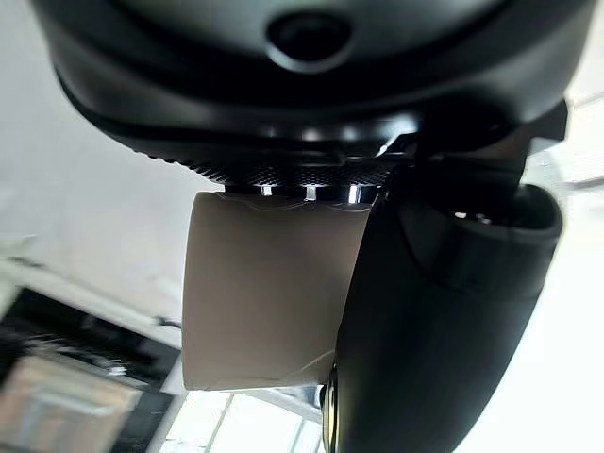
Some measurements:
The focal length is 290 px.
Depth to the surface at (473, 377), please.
about 6.2 cm

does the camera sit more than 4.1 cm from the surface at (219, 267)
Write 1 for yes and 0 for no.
1

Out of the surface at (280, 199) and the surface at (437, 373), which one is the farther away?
the surface at (280, 199)

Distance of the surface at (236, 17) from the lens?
about 3.9 cm

